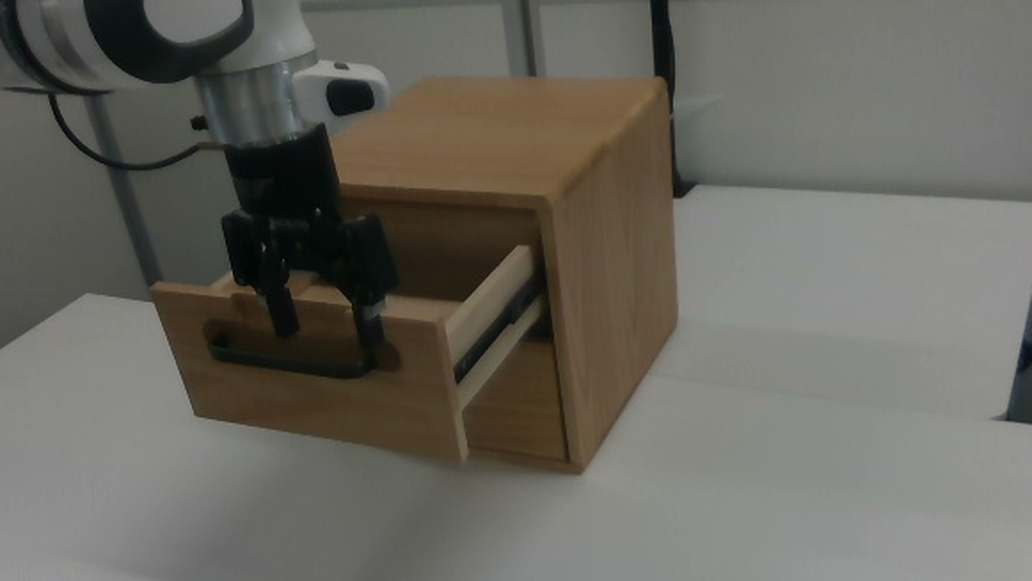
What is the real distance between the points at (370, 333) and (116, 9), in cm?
28.8
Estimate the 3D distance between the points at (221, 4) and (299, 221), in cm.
17.3
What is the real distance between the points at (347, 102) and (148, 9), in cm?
15.8
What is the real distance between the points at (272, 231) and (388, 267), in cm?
9.7
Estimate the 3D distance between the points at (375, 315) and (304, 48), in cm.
19.6
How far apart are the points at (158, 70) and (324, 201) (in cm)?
16.0
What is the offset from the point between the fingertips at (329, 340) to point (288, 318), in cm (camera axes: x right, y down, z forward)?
-3.6, -1.9, 1.8
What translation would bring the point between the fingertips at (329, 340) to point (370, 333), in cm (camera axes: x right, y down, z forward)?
3.8, -0.3, -3.9
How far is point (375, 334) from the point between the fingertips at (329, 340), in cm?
5.8
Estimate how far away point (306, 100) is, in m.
0.74
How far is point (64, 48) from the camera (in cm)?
65.2
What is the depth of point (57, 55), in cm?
66.1
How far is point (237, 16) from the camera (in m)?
0.68
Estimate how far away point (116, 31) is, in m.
0.63
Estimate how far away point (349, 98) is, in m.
0.75
